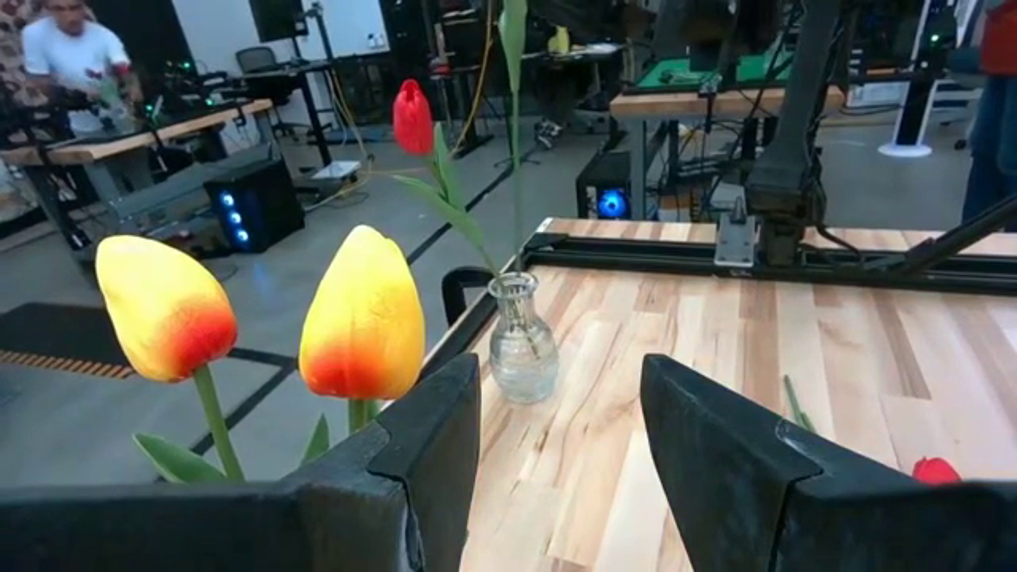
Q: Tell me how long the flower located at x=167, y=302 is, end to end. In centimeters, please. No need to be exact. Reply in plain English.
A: End to end, the flower located at x=167, y=302 spans about 4 cm.
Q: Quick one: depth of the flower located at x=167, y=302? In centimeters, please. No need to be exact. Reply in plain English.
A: The flower located at x=167, y=302 lies at roughly 14 cm from the camera.
